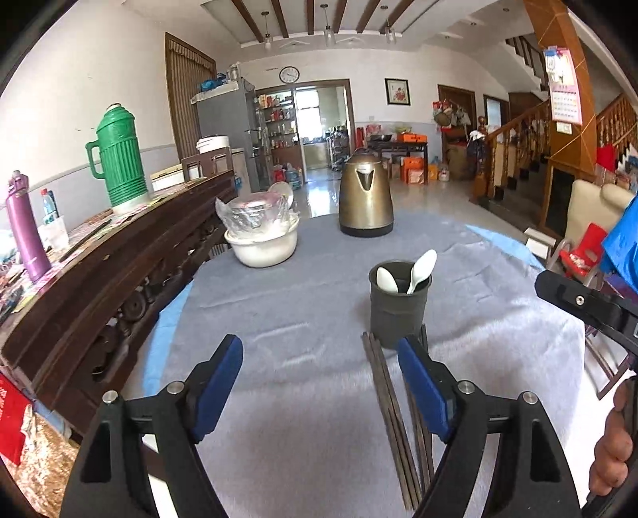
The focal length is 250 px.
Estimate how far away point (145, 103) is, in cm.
133.2
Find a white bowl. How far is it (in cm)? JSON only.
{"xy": [255, 254], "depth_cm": 53.2}
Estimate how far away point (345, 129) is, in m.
4.176
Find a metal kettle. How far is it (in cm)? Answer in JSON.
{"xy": [366, 214], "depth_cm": 61.3}
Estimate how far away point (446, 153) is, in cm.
404.8
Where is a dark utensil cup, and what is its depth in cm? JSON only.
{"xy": [395, 313], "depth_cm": 28.5}
